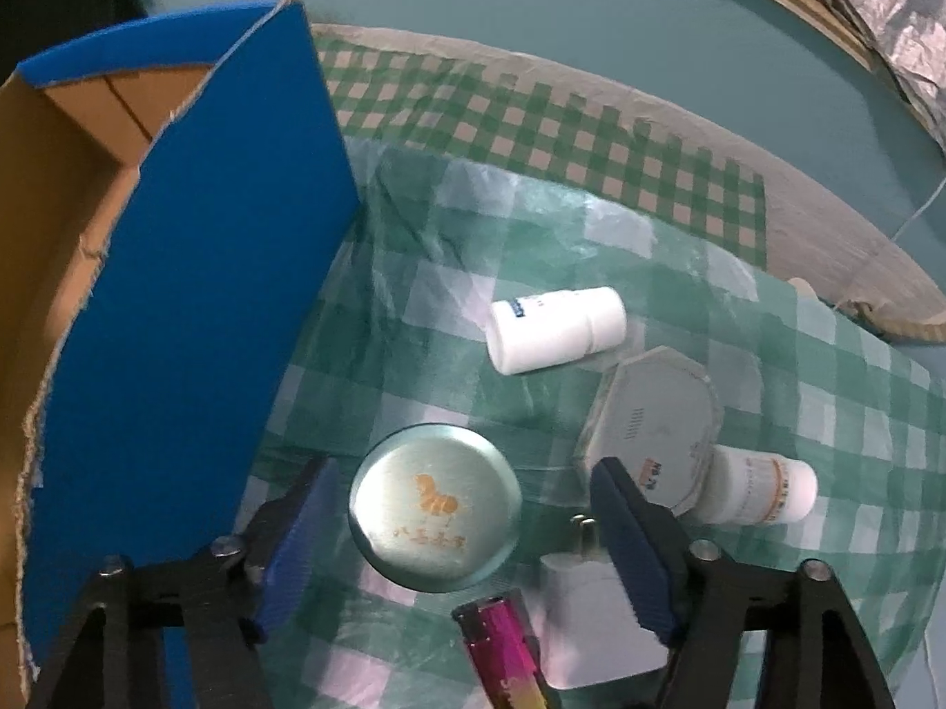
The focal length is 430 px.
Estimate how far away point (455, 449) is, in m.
0.10
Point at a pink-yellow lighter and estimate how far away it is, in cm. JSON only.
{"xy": [504, 662], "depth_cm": 13.0}
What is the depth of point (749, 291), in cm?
18.0
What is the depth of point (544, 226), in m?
0.18
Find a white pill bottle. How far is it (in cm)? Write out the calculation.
Location: (561, 326)
Edges: (549, 292), (562, 363)
Apparent size = √((562 − 549)² + (363 − 292)²) = 72 px
True size ≈ 2.6 cm
Distance = focal length × true size / apparent size = 430 × 2.6 / 72 = 15.5 cm
